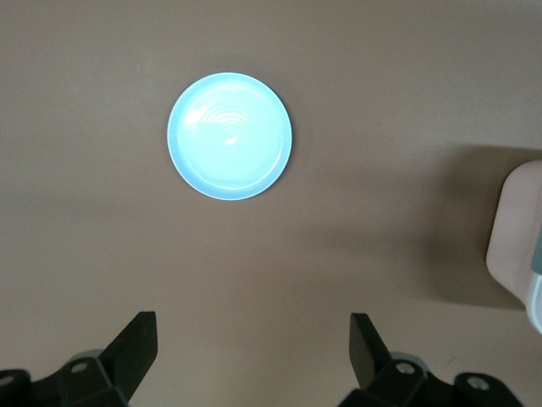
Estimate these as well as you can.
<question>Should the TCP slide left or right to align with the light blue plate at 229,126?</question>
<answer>Left.</answer>
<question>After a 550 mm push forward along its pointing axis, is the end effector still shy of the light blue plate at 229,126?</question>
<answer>No.</answer>
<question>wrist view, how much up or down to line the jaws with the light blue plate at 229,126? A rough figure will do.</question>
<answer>153 mm up.</answer>
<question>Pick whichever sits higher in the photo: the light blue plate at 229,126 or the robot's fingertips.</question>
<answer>The light blue plate at 229,126.</answer>
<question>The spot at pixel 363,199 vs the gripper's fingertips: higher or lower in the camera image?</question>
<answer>Higher.</answer>
